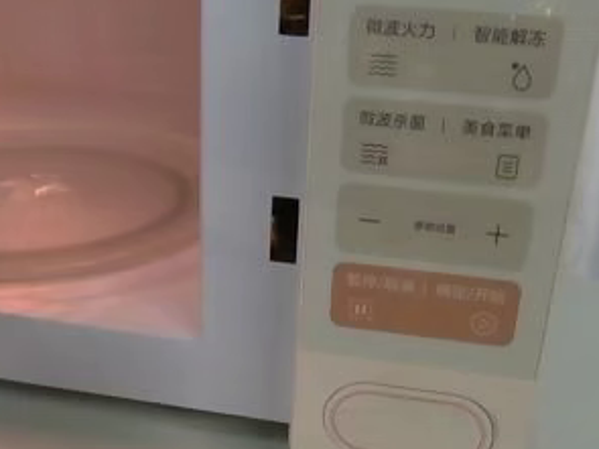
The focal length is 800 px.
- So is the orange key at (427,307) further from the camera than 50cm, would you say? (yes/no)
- no
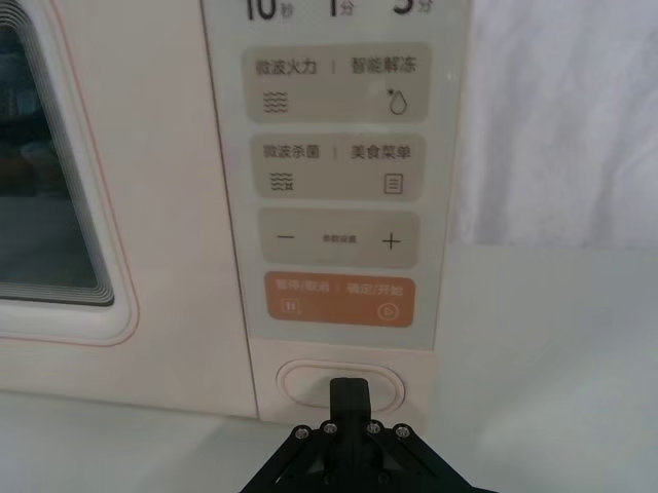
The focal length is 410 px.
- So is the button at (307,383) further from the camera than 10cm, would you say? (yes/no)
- yes
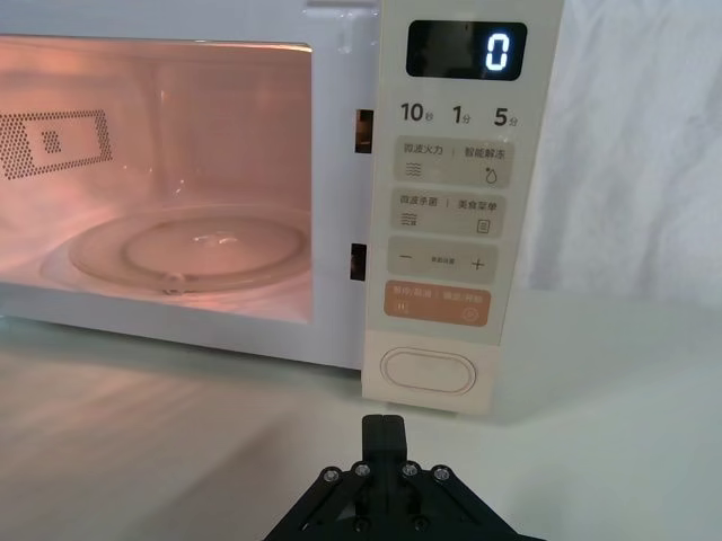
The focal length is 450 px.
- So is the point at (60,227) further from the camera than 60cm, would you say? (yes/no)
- no
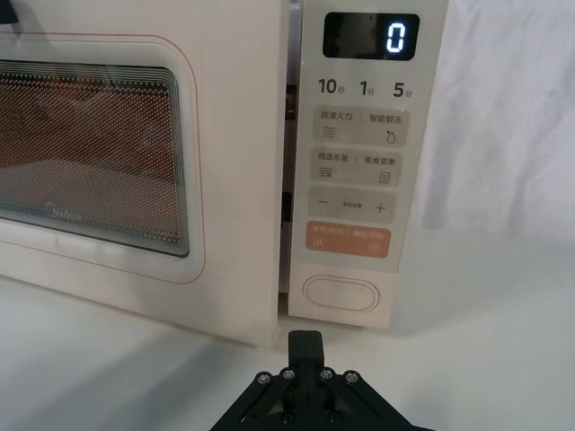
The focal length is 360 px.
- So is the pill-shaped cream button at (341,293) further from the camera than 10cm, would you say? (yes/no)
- yes
